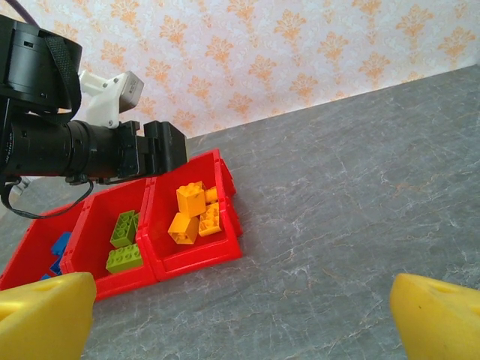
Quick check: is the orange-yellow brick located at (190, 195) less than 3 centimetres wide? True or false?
false

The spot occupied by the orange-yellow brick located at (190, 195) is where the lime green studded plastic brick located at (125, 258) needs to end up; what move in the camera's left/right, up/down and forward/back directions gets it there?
right: 9.7 centimetres, up: 9.6 centimetres, forward: 1.9 centimetres

